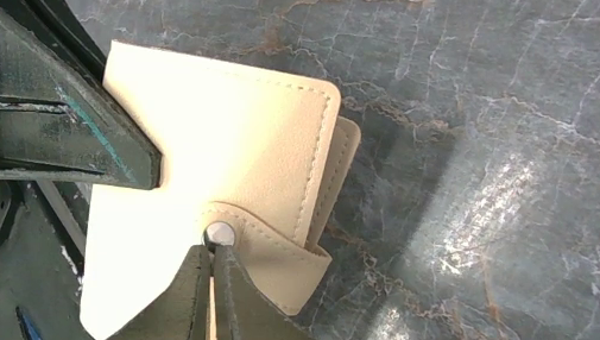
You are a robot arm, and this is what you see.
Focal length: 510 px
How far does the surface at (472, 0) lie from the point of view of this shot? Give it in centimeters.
17.4
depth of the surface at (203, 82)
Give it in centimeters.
15.0
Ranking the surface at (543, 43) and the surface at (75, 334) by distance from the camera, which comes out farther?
surface at (75, 334)
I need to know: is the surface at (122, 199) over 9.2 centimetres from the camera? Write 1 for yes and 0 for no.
1
